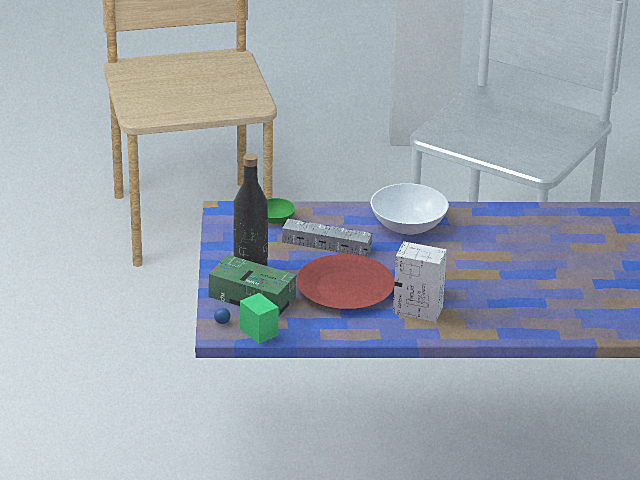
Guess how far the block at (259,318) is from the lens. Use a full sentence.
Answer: Looking through the camera, the block at (259,318) is about 382 centimeters away.
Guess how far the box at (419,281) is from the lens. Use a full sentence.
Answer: Looking through the camera, the box at (419,281) is about 389 centimeters away.
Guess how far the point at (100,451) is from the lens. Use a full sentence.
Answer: Looking through the camera, the point at (100,451) is about 449 centimeters away.
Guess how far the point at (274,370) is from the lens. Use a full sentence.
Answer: Looking through the camera, the point at (274,370) is about 478 centimeters away.
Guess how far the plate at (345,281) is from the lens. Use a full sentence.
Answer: Looking through the camera, the plate at (345,281) is about 405 centimeters away.
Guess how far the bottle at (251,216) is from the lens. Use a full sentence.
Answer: Looking through the camera, the bottle at (251,216) is about 396 centimeters away.
